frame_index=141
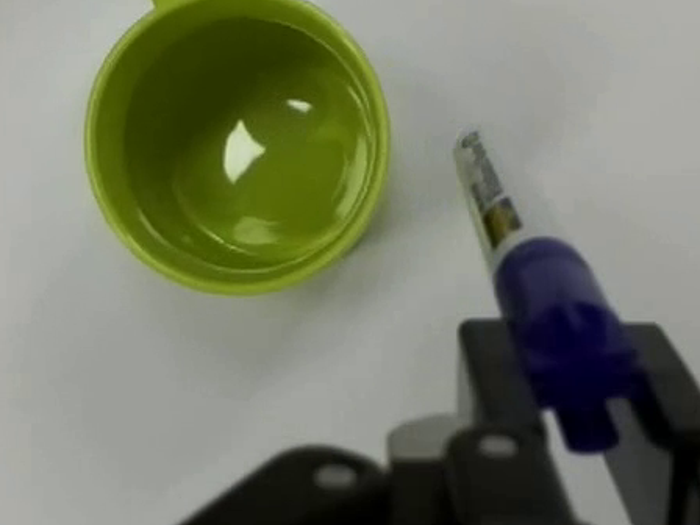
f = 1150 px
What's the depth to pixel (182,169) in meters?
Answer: 0.391 m.
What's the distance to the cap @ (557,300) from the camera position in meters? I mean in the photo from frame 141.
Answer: 0.166 m.
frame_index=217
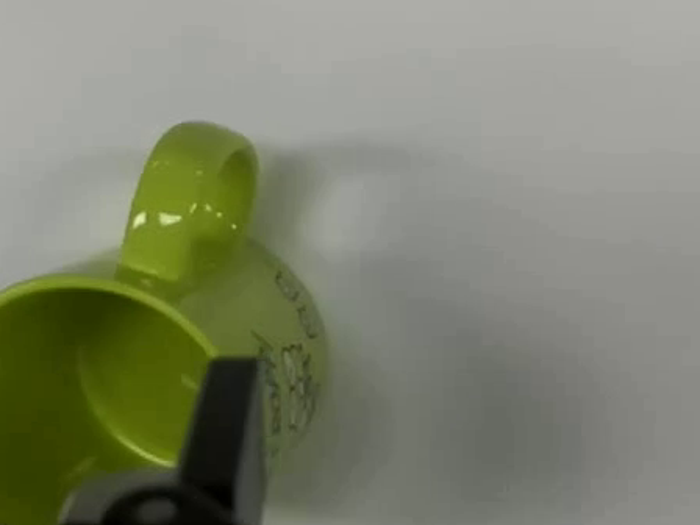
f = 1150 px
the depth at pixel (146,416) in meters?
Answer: 0.363 m.
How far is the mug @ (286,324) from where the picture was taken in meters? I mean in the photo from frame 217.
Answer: 0.329 m.
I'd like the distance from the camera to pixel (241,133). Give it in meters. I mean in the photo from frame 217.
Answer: 0.358 m.
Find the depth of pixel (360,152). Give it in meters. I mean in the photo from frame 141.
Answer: 0.390 m.
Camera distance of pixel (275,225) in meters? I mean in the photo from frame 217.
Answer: 0.360 m.
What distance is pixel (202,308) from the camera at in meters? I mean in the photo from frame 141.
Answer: 0.418 m.
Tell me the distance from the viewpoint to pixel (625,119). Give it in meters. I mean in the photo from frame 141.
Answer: 0.407 m.
